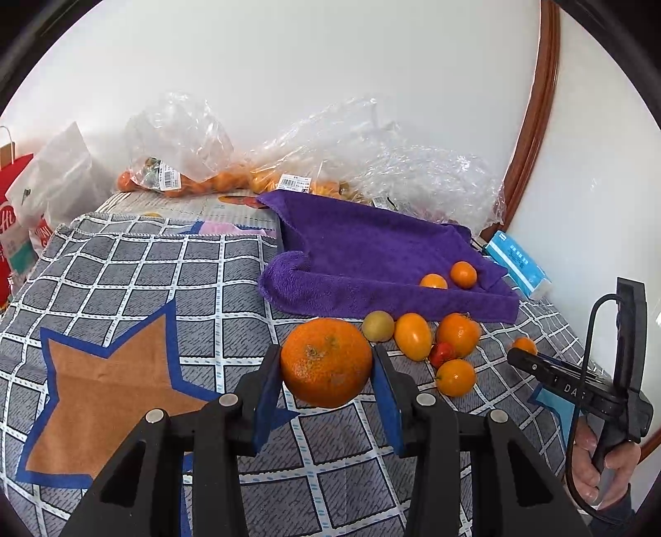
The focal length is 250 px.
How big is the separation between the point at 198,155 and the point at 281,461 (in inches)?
12.41

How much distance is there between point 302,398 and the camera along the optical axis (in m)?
0.101

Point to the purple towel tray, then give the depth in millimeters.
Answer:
(372, 244), 346 millimeters

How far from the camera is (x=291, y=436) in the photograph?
121 millimetres

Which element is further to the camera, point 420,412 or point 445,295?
point 445,295

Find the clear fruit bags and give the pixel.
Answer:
(178, 136)

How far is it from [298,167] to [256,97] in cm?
17.6

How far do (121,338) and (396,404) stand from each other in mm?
172

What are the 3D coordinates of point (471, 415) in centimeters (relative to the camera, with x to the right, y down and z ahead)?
(5.0, 4.4, 6.9)

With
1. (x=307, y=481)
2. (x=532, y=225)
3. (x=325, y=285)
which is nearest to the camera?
(x=307, y=481)

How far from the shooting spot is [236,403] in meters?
0.072

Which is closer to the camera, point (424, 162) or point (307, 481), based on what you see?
point (307, 481)

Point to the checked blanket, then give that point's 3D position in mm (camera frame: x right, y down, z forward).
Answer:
[145, 273], at (-163, -13, 188)

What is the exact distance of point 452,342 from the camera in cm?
20.0

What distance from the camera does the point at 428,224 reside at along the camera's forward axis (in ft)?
1.365

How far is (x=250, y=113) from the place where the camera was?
383mm

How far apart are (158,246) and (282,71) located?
1.283 feet

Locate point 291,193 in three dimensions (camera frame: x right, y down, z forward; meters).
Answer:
(-0.047, -0.129, 0.333)

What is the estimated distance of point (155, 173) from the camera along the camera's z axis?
278 millimetres

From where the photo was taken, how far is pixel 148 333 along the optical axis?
142mm
